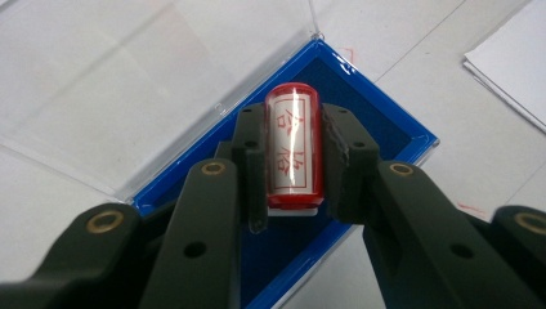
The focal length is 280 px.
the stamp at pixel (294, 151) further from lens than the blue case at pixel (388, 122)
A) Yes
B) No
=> B
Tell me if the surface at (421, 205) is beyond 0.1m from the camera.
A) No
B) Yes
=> A
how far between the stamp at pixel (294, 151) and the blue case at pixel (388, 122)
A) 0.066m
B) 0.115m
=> A
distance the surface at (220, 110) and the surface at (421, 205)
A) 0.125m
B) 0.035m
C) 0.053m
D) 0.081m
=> A
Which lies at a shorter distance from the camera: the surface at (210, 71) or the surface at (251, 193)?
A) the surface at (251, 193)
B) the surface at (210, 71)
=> A
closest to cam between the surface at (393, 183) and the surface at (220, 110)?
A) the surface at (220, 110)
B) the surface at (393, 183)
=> B
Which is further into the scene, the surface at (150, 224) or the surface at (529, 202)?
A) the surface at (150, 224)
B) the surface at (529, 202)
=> B
